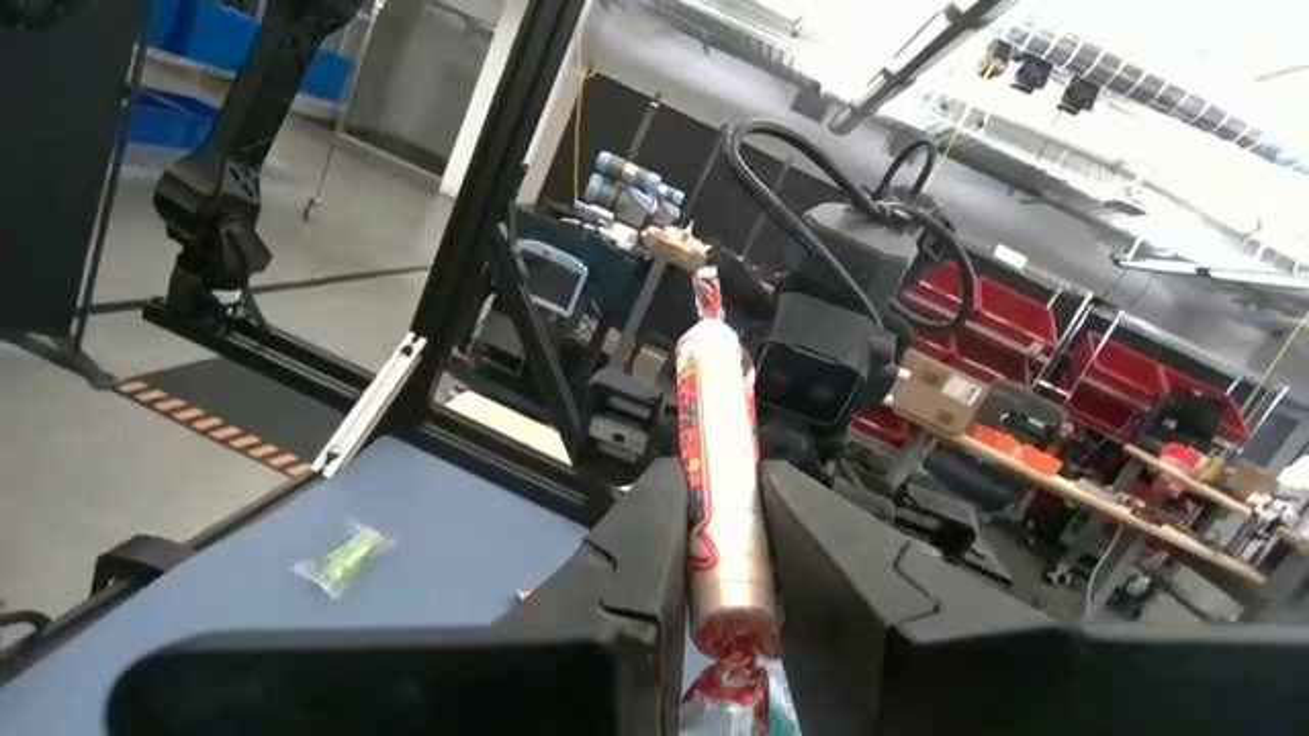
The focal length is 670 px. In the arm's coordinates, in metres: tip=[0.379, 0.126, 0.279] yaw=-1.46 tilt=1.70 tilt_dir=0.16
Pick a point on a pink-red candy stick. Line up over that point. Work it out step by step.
Pink-red candy stick: pixel (720, 481)
Where the gripper would land: (724, 484)
Error right in the image ~ -0.003 m
Error up in the image ~ -0.010 m
Image right, in the arm's axes = (cos(yaw), sin(yaw)) = (cos(-1.46), sin(-1.46)) = (0.111, -0.994)
Image up, in the arm's axes = (-sin(yaw), cos(yaw)) = (0.994, 0.111)
Move = error right * image right + error up * image up = -0.003 * (0.111, -0.994) + (-0.010) * (0.994, 0.111) = (-0.010, 0.002) m
Goal = tip + move = (0.379, 0.126) + (-0.010, 0.002) = (0.369, 0.128) m
Length of the move = sqrt((-0.010)**2 + 0.002**2) = 0.010 m
Lined up already (within 0.02 m)? 0.010 < 0.02, so yes
